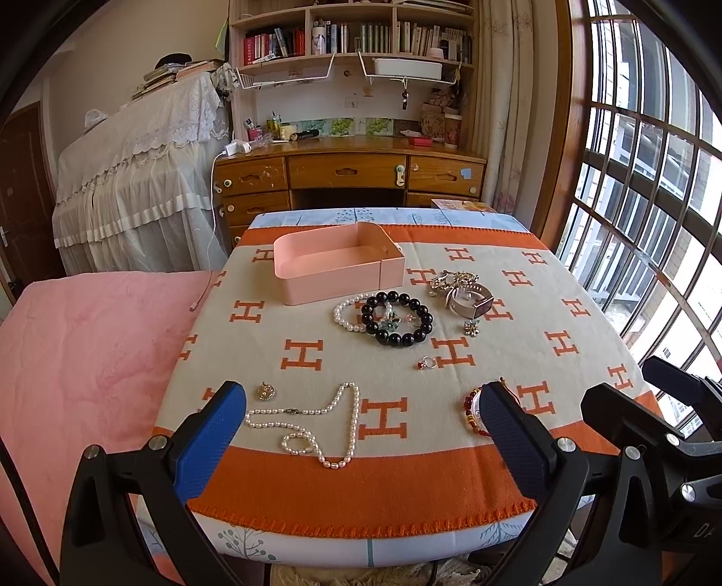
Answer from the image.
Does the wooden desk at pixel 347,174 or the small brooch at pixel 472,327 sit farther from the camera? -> the wooden desk
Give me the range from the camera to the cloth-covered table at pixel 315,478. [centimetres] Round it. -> roughly 21 cm
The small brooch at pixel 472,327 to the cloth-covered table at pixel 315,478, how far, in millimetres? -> roughly 251 mm
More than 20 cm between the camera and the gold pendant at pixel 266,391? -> yes
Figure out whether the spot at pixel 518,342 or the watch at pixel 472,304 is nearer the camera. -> the spot at pixel 518,342
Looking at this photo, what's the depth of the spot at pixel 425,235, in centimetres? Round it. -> roughly 52 cm
